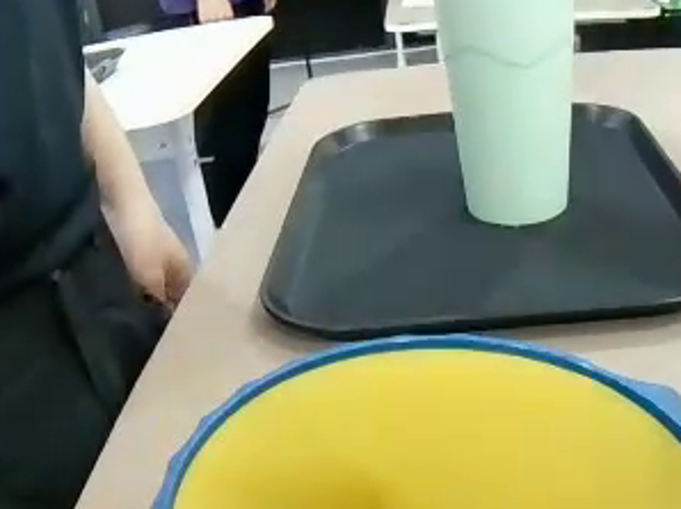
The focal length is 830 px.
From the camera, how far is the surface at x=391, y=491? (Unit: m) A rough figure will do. 0.14 m.
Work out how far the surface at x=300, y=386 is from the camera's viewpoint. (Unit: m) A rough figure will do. 0.13 m.
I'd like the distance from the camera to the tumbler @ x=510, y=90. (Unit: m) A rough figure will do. 0.47 m.
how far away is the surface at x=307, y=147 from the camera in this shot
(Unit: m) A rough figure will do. 0.72 m.
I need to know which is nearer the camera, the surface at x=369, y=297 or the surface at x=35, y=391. The surface at x=35, y=391.
